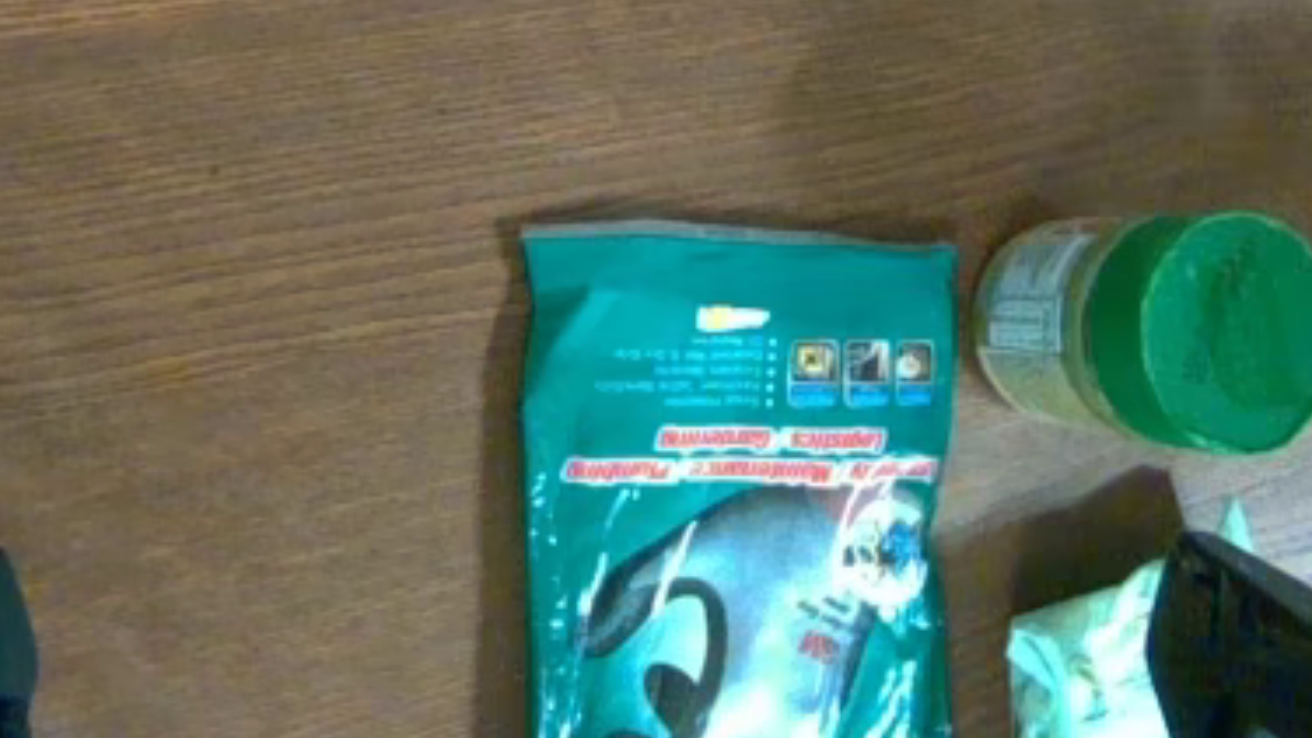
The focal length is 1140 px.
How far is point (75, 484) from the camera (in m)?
0.312
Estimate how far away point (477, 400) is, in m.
0.340
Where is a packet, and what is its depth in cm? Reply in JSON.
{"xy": [739, 348], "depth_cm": 34.0}
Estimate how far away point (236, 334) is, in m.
0.325
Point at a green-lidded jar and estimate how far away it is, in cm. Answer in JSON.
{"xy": [1159, 320], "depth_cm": 30.0}
